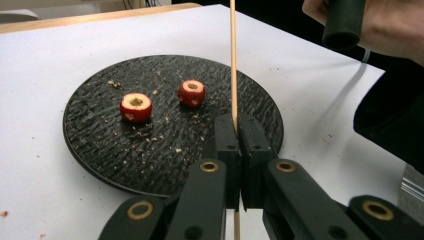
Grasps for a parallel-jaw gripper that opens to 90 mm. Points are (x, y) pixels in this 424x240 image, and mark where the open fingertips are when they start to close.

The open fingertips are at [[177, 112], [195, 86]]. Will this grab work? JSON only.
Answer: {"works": true}

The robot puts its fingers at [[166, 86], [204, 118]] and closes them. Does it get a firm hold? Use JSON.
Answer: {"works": true}

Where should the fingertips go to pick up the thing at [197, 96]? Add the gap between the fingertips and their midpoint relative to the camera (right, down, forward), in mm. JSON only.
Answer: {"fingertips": [[167, 94], [212, 104]], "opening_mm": 52, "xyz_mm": [-25, -23, 244]}

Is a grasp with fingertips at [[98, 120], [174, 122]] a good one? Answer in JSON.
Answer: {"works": false, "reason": "slips"}

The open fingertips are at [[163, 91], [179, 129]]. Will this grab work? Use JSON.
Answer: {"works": false, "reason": "misses"}

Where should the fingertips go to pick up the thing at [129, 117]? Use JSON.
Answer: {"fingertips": [[108, 110], [162, 111]]}

